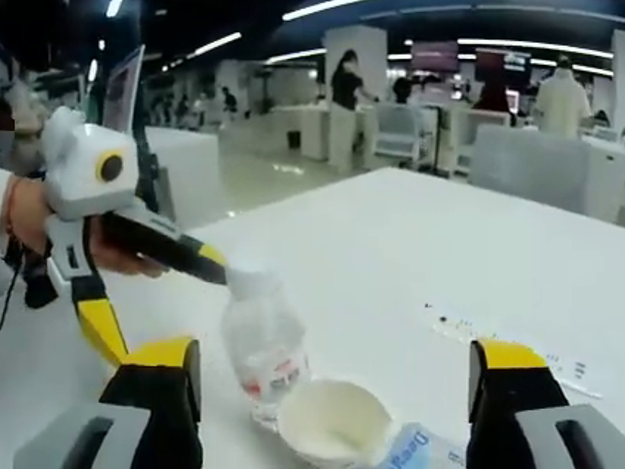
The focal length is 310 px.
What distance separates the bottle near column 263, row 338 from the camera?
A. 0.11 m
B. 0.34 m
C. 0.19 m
C.

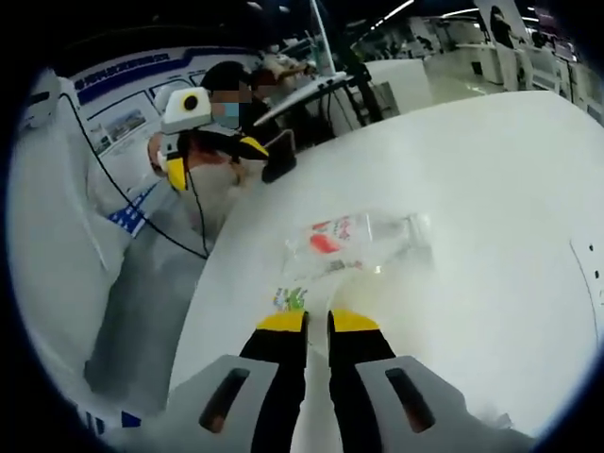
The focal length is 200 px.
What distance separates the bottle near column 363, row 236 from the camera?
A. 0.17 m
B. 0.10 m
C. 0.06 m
A.

